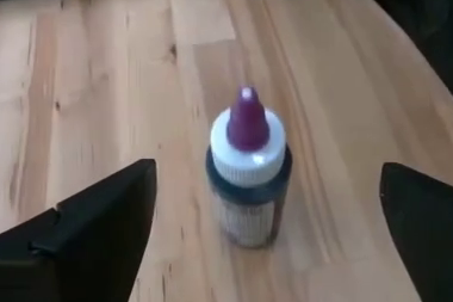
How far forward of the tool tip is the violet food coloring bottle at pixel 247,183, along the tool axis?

1.1 in.

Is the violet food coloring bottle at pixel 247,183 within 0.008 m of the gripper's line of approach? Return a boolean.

False

